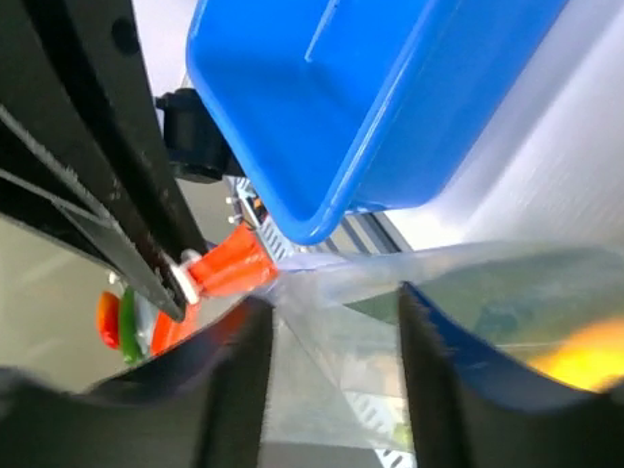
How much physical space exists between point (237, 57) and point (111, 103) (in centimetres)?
42.8

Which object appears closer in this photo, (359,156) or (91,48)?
(91,48)

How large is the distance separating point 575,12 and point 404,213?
0.20 m

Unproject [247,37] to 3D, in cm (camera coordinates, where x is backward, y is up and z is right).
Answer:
(-54.7, 20.3, -6.7)

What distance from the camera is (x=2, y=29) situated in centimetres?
12.6

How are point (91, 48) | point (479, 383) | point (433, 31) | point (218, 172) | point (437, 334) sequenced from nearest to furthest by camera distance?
1. point (479, 383)
2. point (437, 334)
3. point (91, 48)
4. point (433, 31)
5. point (218, 172)

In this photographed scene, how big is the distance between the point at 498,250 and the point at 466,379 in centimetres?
29.8

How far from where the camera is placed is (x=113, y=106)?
149mm

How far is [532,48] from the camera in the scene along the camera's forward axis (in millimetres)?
352

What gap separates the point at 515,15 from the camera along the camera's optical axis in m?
0.32

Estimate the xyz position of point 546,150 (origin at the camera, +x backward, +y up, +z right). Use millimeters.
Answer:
(-349, 56, 158)

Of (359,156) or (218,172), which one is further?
(218,172)

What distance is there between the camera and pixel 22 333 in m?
2.01

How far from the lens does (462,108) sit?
35.6 cm

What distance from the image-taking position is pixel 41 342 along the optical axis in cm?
203.8

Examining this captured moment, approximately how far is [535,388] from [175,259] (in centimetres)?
11.8

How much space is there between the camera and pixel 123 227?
0.507 feet

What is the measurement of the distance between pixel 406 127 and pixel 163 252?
0.696 ft

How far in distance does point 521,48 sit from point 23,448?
1.222 feet

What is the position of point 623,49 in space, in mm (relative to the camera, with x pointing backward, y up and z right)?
(-309, 112, 189)

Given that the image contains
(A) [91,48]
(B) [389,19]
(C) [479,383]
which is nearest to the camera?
(C) [479,383]

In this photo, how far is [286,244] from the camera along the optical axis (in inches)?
23.43

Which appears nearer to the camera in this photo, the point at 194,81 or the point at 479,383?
the point at 479,383
